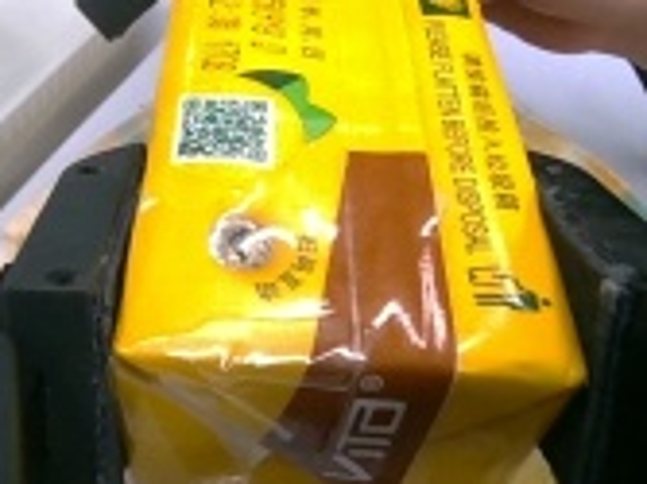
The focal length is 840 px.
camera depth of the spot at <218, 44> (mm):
99
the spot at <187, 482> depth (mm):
87
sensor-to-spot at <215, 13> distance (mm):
103
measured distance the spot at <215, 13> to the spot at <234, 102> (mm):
16
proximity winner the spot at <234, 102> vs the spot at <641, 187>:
spot at <234, 102>
